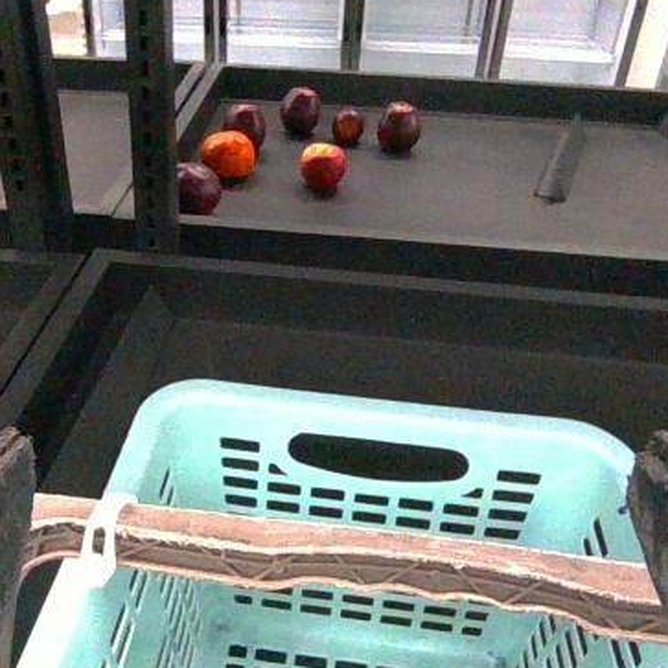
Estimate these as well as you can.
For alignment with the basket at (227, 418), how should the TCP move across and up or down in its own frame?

left by 31 millimetres, down by 223 millimetres

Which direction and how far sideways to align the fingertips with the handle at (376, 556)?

right by 23 millimetres

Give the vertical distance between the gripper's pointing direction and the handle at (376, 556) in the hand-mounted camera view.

down by 97 millimetres

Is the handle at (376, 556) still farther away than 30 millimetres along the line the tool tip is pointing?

yes

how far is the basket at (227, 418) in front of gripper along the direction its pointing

279 millimetres

